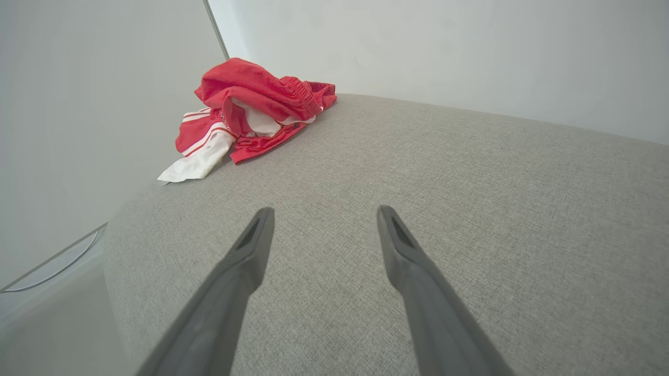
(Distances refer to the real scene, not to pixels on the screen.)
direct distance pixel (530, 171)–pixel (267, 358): 255 mm.
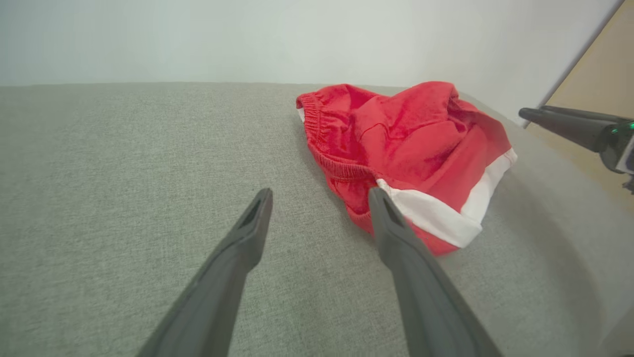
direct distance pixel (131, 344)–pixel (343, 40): 654 mm.
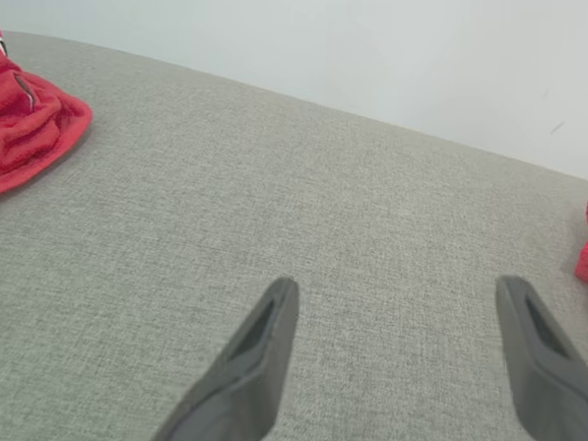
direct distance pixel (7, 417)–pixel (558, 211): 355 mm.
